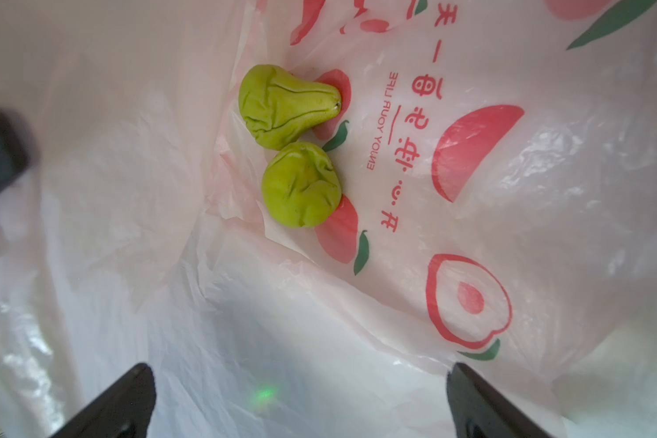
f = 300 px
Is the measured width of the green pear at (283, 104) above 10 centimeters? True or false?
false
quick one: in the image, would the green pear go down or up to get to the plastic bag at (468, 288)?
down
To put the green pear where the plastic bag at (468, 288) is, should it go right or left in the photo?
right
